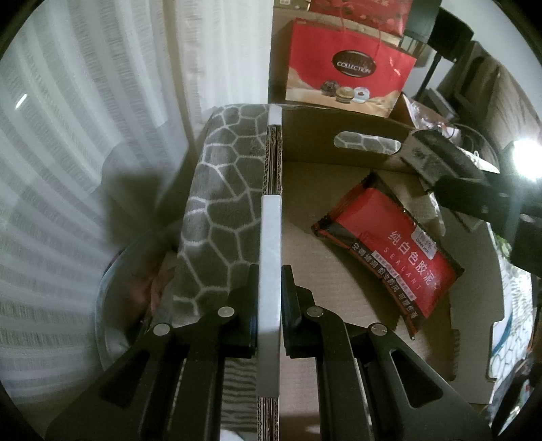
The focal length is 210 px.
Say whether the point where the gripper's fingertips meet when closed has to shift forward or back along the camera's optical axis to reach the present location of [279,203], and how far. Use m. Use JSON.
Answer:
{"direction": "back", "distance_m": 0.033}

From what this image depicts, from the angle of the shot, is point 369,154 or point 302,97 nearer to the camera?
point 369,154

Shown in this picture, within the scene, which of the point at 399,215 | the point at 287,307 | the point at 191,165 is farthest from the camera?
the point at 191,165

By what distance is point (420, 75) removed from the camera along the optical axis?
642mm

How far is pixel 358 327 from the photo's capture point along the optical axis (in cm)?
7.1

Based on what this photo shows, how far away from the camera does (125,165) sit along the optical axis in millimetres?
237

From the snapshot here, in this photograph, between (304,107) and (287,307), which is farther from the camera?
(304,107)

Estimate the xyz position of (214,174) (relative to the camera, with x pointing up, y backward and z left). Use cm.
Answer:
(4.0, -17.9, 5.0)

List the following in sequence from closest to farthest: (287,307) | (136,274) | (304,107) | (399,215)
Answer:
(287,307), (399,215), (304,107), (136,274)

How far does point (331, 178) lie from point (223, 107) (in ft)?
0.510

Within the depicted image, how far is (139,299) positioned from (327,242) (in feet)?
1.424

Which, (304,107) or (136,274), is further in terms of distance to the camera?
(136,274)

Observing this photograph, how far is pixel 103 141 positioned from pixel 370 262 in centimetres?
29.8

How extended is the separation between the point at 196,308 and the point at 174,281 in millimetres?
27

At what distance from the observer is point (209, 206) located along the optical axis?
0.165m

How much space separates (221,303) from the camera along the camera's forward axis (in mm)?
134

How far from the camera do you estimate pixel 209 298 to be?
0.135m

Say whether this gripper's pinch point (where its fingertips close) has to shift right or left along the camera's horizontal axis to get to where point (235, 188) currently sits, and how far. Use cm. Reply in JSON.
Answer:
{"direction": "left", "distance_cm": 2.9}

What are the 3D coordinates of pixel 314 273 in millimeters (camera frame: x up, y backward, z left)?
(-38, -142, -31)

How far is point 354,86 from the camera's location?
1.457ft

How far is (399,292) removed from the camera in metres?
0.105

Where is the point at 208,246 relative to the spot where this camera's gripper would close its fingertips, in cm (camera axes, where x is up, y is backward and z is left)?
(1.4, -2.1, 4.6)

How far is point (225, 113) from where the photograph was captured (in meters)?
0.215

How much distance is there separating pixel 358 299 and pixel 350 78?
0.532 metres

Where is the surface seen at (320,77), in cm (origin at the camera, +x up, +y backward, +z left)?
(36.3, -43.6, -13.0)

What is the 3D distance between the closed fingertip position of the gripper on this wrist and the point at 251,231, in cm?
4.0

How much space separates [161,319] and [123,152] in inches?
14.07
